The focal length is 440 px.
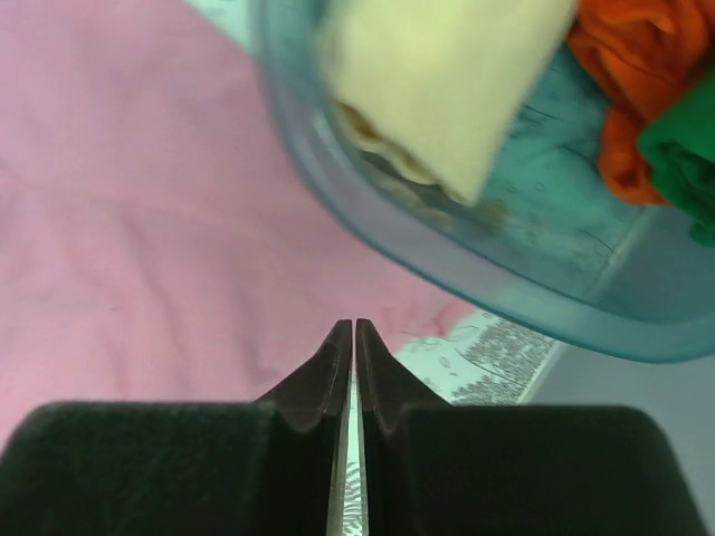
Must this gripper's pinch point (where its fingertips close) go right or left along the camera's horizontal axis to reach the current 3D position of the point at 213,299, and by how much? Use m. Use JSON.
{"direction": "left", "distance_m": 0.069}

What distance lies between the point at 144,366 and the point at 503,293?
0.583ft

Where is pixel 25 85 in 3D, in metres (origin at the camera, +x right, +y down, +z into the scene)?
(-0.128, -0.072, 0.167)

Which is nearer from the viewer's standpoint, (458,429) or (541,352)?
(458,429)

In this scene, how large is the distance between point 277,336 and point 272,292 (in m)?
0.03

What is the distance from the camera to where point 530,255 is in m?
0.24

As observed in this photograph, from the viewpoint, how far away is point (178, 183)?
0.19m

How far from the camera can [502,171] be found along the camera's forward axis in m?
0.22

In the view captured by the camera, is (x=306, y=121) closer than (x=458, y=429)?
No

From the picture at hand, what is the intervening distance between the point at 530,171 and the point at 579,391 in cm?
16.4

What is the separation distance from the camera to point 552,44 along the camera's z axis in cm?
14.6

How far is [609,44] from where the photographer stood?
0.17m

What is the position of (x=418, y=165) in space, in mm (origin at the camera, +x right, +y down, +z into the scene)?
(26, -45, 186)

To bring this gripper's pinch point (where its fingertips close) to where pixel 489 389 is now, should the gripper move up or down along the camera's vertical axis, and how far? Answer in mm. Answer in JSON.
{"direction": "down", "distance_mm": 54}

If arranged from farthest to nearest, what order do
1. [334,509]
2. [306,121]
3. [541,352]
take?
[541,352] → [306,121] → [334,509]

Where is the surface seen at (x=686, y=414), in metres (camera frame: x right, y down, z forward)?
(0.207, 0.090, 0.274)

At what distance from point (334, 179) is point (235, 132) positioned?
0.08 metres

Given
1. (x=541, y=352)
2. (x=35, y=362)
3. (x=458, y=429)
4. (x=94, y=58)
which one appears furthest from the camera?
(x=541, y=352)

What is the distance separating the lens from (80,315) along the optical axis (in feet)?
0.67

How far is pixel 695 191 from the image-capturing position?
0.626 feet

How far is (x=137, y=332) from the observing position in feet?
0.70

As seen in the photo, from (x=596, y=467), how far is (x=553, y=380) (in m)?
0.29

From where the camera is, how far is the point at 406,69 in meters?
0.13

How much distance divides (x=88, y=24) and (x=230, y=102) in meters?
0.06

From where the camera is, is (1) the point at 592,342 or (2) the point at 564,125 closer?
(1) the point at 592,342

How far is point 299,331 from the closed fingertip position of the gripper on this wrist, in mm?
89

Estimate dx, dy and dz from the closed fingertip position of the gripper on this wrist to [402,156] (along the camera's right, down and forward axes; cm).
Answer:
(2.0, -6.6, 3.0)
